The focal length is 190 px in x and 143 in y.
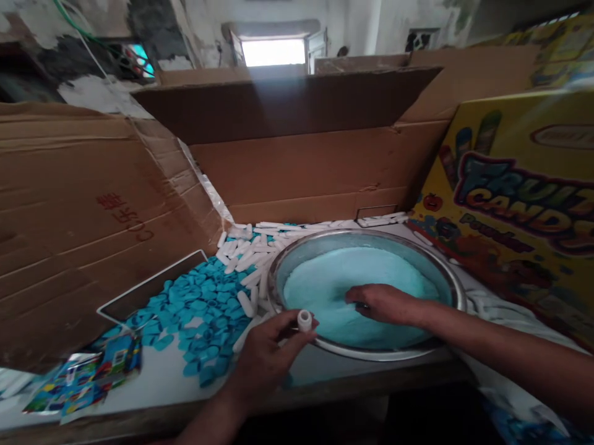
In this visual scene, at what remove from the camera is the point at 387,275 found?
17.61 inches

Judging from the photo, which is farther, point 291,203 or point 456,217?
point 291,203

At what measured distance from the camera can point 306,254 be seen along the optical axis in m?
0.540

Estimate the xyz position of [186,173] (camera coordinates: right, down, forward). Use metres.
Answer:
(-0.305, -0.181, 0.545)

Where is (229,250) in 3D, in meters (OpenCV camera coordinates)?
(-0.204, 0.112, 0.589)

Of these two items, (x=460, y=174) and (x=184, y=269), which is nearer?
(x=460, y=174)

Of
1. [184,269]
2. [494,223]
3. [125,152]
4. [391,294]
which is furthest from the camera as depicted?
[184,269]

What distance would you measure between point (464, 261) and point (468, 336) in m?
0.369

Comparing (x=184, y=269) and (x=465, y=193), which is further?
(x=184, y=269)

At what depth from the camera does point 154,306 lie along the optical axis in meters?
0.457

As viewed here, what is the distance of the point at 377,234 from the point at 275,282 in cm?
30.8

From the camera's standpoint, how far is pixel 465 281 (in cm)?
48.7

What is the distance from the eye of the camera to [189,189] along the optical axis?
0.536 meters

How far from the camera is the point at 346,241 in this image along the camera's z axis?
0.572m

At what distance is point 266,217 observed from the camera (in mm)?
682

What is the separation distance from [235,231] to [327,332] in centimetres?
45.8

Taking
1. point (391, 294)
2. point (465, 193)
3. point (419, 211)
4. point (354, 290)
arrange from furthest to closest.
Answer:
point (419, 211) → point (465, 193) → point (354, 290) → point (391, 294)

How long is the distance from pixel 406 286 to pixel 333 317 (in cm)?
18.4

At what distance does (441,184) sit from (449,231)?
0.169m

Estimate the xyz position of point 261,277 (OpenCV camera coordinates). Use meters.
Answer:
(-0.088, 0.183, 0.487)

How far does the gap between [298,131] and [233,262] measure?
1631mm

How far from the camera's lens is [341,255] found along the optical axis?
0.532m

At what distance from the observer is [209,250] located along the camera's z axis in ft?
1.900
